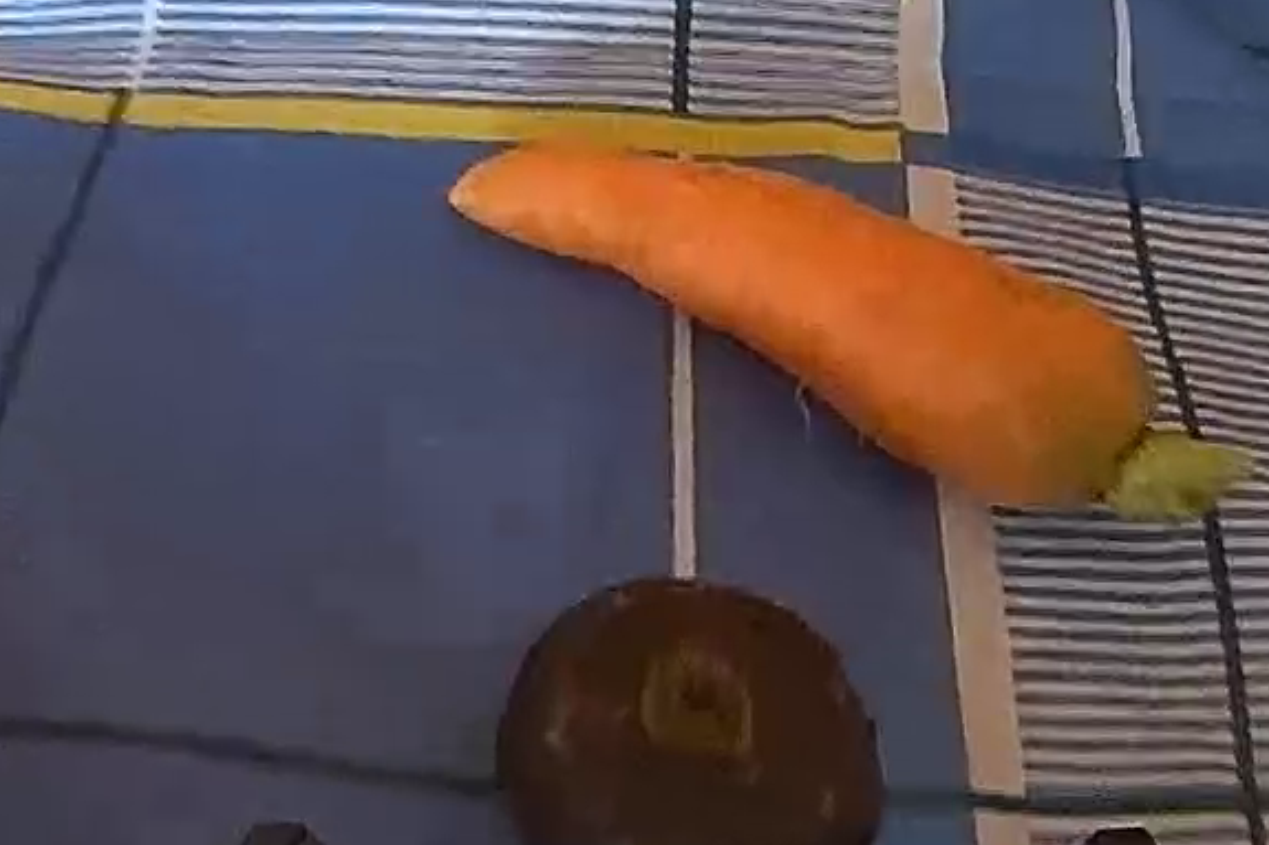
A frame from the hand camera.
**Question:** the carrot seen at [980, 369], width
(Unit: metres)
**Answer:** 0.026 m

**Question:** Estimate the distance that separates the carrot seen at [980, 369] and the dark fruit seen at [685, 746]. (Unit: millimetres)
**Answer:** 65 mm

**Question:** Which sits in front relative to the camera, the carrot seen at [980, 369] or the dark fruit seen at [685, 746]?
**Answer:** the dark fruit

